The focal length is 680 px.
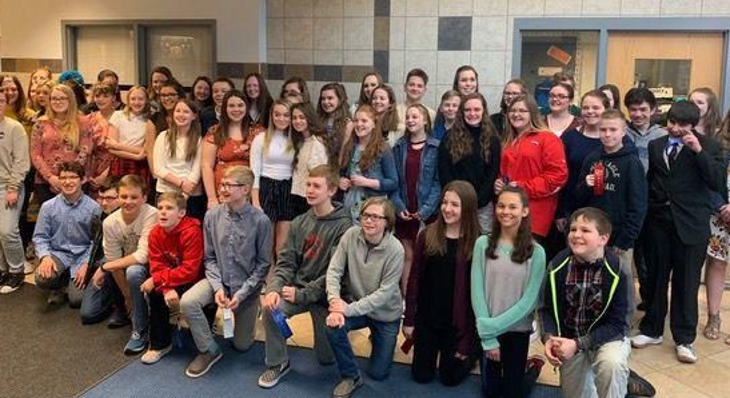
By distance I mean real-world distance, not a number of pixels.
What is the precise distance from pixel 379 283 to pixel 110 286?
176 cm

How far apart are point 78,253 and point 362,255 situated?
205 centimetres

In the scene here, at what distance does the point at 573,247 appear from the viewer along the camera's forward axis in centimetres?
293

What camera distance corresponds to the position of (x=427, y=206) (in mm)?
3930

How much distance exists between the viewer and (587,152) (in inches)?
150

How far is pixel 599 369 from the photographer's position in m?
2.79

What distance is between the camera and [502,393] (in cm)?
311

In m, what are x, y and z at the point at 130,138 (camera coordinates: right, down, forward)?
(-1.64, -0.42, 4.80)

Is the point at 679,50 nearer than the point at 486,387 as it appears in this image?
No

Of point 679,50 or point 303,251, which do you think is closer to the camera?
point 303,251

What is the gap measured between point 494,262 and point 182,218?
1.68 metres

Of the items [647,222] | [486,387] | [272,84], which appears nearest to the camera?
[486,387]

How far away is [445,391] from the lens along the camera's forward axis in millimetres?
3250

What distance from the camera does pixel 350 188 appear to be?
161 inches

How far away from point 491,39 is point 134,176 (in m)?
3.09

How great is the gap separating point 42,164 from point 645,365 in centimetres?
412

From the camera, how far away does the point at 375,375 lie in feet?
11.1

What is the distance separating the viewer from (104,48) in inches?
285

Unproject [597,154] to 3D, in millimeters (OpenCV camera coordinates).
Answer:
(1242, -239, 3606)

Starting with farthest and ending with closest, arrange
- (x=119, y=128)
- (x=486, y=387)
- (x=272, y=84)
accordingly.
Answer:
(x=272, y=84), (x=119, y=128), (x=486, y=387)

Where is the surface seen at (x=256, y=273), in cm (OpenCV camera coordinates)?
(-57, 39, 361)

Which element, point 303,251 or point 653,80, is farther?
point 653,80

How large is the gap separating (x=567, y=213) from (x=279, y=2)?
141 inches
